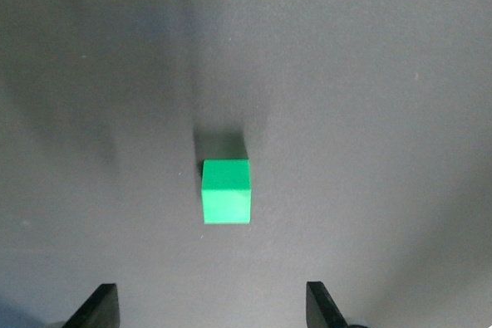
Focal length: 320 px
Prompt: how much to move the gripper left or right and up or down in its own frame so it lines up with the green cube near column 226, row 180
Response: The sideways and vertical offset from the gripper's axis to the green cube near column 226, row 180 is 0.5 cm to the right and 5.7 cm up.

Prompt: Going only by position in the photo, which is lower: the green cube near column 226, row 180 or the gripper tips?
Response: In the photo, the gripper tips appear lower than the green cube near column 226, row 180.

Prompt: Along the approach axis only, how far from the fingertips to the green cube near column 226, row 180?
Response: For the fingertips to be even with the green cube near column 226, row 180, the arm must advance 7.0 cm.

